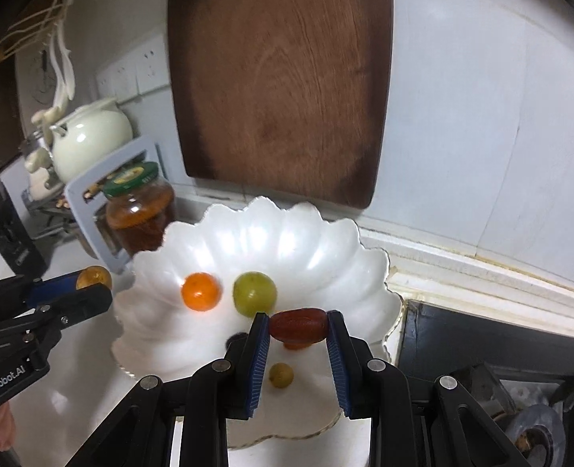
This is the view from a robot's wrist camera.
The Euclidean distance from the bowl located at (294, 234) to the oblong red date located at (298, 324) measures 213 mm.
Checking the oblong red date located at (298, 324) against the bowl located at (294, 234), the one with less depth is the oblong red date.
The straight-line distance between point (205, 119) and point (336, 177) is 178 mm.
